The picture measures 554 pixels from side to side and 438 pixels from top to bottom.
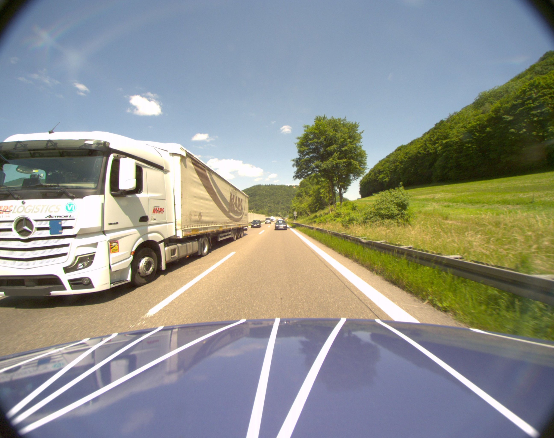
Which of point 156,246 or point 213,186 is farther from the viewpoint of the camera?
point 213,186

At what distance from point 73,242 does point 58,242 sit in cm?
23

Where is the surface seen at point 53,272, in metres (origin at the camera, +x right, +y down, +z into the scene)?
(-4.09, 0.93, 3.54)

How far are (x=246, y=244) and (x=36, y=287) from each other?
10016mm

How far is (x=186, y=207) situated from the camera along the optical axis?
684 centimetres

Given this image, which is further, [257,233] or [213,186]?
[257,233]

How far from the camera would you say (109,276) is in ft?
12.5

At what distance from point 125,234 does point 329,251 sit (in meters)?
7.91

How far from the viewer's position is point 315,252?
929 centimetres

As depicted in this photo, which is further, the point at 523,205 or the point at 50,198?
the point at 523,205

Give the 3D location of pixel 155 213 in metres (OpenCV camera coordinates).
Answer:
(-3.31, -0.20, 5.25)

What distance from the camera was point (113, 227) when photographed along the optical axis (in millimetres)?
3939

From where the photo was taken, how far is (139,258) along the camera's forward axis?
465 centimetres

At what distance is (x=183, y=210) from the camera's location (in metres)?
6.58

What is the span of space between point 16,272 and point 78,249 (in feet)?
3.98

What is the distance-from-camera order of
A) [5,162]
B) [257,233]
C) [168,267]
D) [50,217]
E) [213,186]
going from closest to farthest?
[50,217] < [5,162] < [168,267] < [213,186] < [257,233]

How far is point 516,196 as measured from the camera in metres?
18.6

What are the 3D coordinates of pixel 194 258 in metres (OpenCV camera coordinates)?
(-3.40, 1.51, 7.89)

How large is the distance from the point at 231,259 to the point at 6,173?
627 cm

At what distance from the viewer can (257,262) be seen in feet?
24.8

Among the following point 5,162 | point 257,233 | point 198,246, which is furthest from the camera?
point 257,233

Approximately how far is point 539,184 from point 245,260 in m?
36.4

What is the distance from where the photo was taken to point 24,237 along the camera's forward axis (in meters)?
3.62
